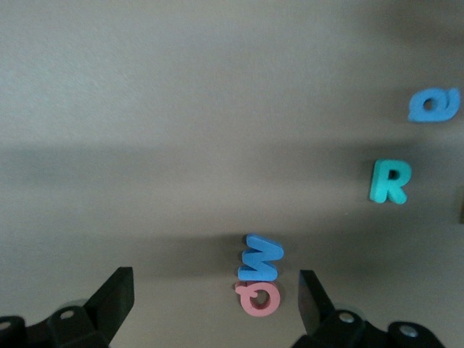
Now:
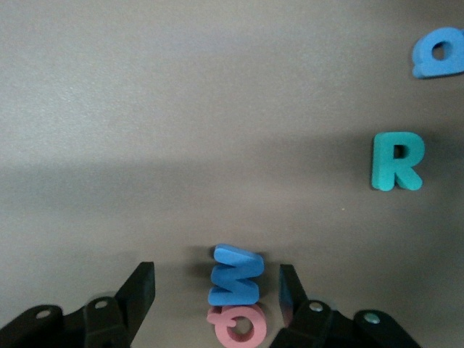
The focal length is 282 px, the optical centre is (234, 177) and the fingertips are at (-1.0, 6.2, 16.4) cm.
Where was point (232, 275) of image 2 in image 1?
[258, 258]
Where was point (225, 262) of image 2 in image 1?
[254, 248]
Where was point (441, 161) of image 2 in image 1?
[421, 184]
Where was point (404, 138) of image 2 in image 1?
[398, 165]
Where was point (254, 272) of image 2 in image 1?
[275, 257]
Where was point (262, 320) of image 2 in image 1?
[277, 293]
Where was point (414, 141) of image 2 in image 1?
[404, 168]
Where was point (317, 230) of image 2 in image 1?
[325, 227]
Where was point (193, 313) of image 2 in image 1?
[217, 281]
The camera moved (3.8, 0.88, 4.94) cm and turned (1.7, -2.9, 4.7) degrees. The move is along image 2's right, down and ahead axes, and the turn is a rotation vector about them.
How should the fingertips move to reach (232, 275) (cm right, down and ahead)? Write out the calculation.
Match in image 1: (258, 258)
Lens distortion: small
Without the rotation = (258, 258) rotated by (-1.7, 2.9, -4.7) degrees = (280, 265)
Shift in x = 280 − 232 = 48 px
Pixels from centre = 280 − 234 = 46 px
Depth = (focal length × move right − pixels from centre × move ahead) ÷ shift = (282 × 3.8 − 46 × 4.94) ÷ 48 = (1071.6 − 227.24) ÷ 48 = 844.36 ÷ 48 = 17.6 cm
Right of the camera = (x − centre x) × depth ÷ focal length = (232 − 234) × 17.6 ÷ 282 = -0.1 cm
Down from the camera = (y − centre y) × depth ÷ focal length = (275 − 177) × 17.6 ÷ 282 = 6.1 cm
From the fingertips = (right, down, depth) − fingertips = (-0.1, 6.1, 17.6) − (-1.0, 6.2, 16.4) = (0.9, -0.1, 1.2) cm
Would closing now pinch that exact spot? maybe
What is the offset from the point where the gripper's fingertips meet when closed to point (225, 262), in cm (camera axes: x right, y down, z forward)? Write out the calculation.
Match in image 1: (254, 248)
Lens distortion: small
Without the rotation = (254, 248) rotated by (-1.7, 2.9, -4.7) degrees = (275, 255)
Shift in x = 275 − 225 = 50 px
Pixels from centre = 275 − 234 = 41 px
Depth = (focal length × move right − pixels from centre × move ahead) ÷ shift = (282 × 3.8 − 41 × 4.94) ÷ 50 = (1071.6 − 202.54) ÷ 50 = 869.06 ÷ 50 = 17.4 cm
Right of the camera = (x − centre x) × depth ÷ focal length = (225 − 234) × 17.4 ÷ 282 = -0.6 cm
Down from the camera = (y − centre y) × depth ÷ focal length = (262 − 177) × 17.4 ÷ 282 = 5.2 cm
From the fingertips = (right, down, depth) − fingertips = (-0.6, 5.2, 17.4) − (-1.0, 6.2, 16.4) = (0.4, -1.0, 1.0) cm
Would closing now pinch that exact spot? maybe
